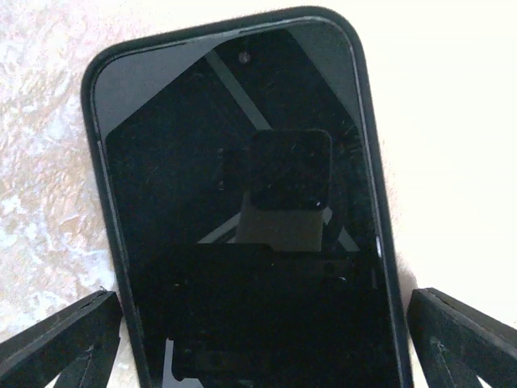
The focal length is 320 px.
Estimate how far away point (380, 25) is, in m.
0.090
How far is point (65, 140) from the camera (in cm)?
9.5
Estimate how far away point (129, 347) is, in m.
0.099
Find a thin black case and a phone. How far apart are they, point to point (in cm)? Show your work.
Thin black case: at (367, 121), depth ≈ 8.5 cm
Phone: at (242, 226), depth ≈ 8.9 cm
Difference across the image ≈ 4.4 cm
Depth difference = 8.9 - 8.5 = 0.4 cm
Straight-line distance = sqrt(difference across the image^2 + depth difference^2) = sqrt(4.4^2 + 0.4^2) = 4.4 cm
